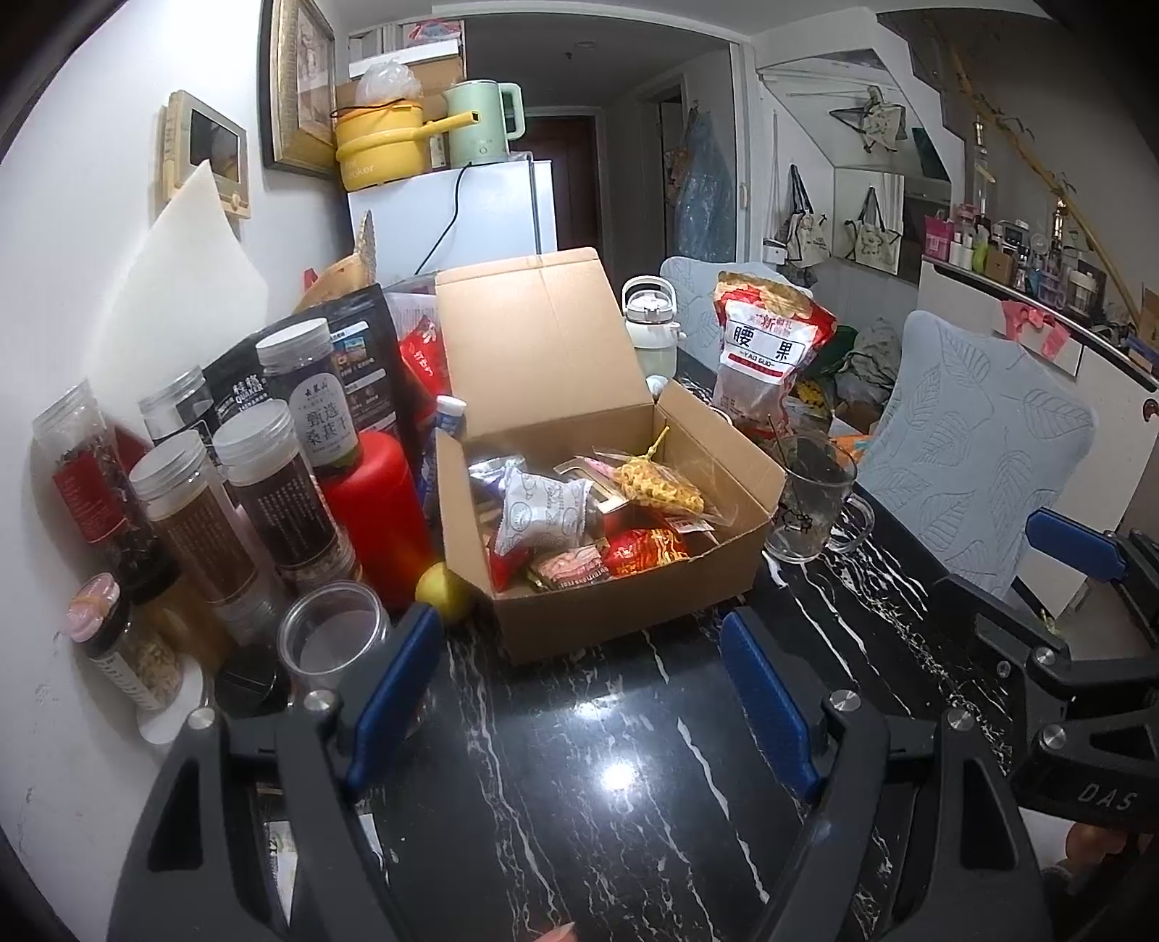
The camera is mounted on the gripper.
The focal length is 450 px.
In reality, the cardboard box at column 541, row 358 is 27.9 centimetres wide.
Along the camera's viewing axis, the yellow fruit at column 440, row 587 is 36.0 centimetres out.
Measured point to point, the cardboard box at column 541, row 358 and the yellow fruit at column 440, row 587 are 29.3 centimetres apart.
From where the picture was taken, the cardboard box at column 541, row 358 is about 51.2 centimetres away.
